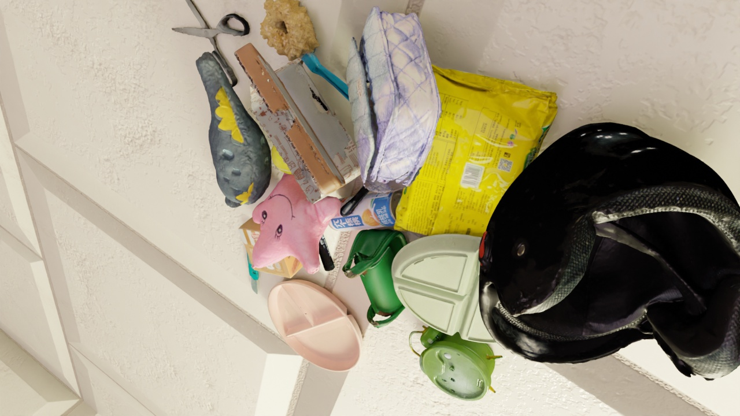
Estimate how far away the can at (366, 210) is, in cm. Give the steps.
Opposite edges: (330, 221), (395, 218)
Real size ≈ 10.0 cm
Apparent size = √((395 - 330)² + (221 - 218)²) = 65 px
Focal length ≈ 530 px
Distance from the camera = focal length · real size / apparent size = 530 · 10.0 / 65 = 81.5 cm
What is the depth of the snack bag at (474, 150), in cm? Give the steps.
Opposite edges: (497, 78), (457, 233)
Real size ≈ 19.8 cm
Apparent size = √((497 - 457)² + (233 - 78)²) = 160 px
Distance from the camera = focal length · real size / apparent size = 530 · 19.8 / 160 = 65.6 cm
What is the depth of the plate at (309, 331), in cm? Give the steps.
Opposite edges: (276, 285), (356, 364)
Real size ≈ 22.8 cm
Apparent size = √((356 - 276)² + (364 - 285)²) = 112 px
Distance from the camera = focal length · real size / apparent size = 530 · 22.8 / 112 = 107.9 cm
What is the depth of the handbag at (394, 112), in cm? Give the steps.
Opposite edges: (376, 7), (398, 190)
Real size ≈ 21.2 cm
Apparent size = √((398 - 376)² + (190 - 7)²) = 184 px
Distance from the camera = focal length · real size / apparent size = 530 · 21.2 / 184 = 61.1 cm
